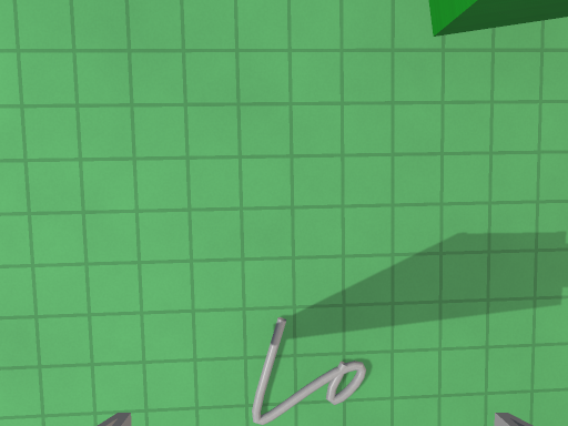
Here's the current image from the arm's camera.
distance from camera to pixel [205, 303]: 0.151 meters
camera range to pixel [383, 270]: 0.154 meters
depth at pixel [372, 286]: 0.155 meters
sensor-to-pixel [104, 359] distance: 0.151 meters
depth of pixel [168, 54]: 0.144 meters
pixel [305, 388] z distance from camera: 0.153 meters
